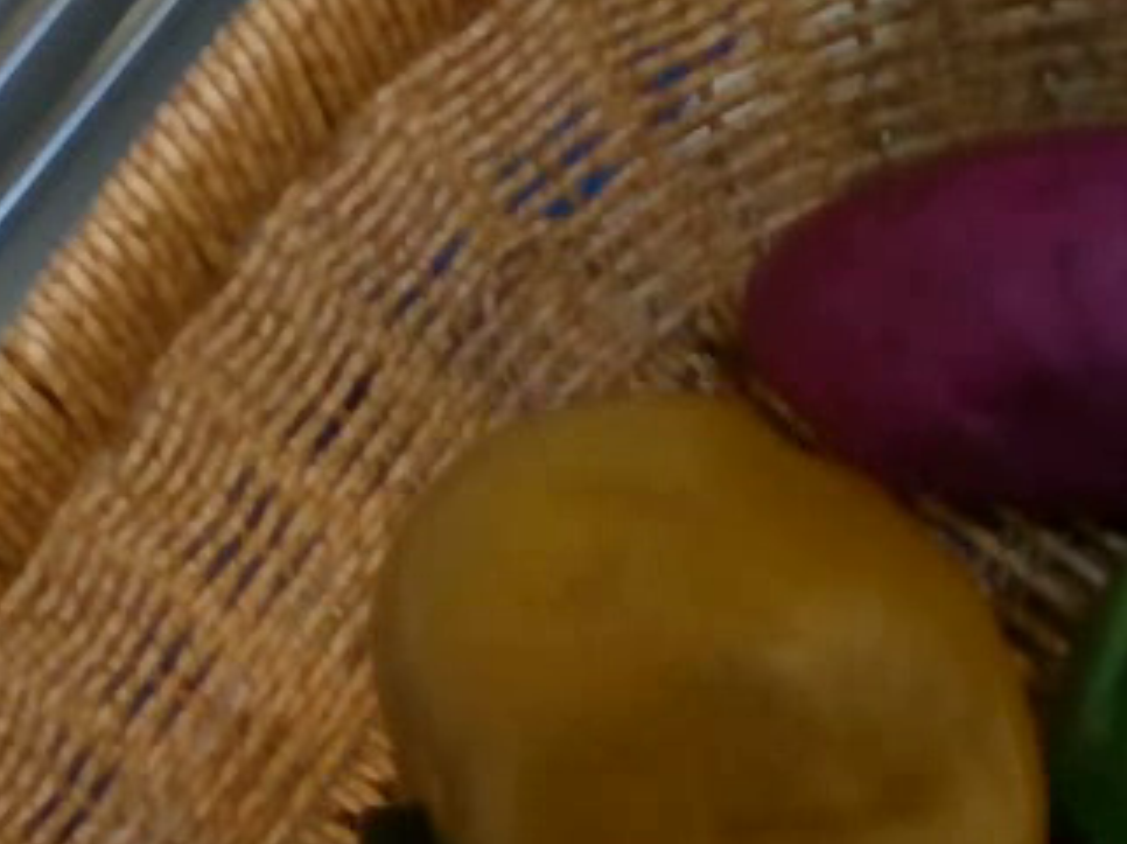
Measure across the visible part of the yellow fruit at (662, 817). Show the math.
True size: about 4.7 cm
Edge pixels: (432, 817), (1044, 817)
Size in pixels = 1044 - 432 = 612 px
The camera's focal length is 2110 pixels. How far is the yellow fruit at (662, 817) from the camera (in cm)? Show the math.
Depth = focal length * true size / size in pixels = 2110 * 4.7 / 612 = 16.2 cm
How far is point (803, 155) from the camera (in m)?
0.29
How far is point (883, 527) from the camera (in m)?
0.17
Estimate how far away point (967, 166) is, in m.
0.26
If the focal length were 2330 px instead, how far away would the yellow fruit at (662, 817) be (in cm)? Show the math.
Depth = focal length * true size / size in pixels = 2330 * 4.7 / 612 = 17.9 cm
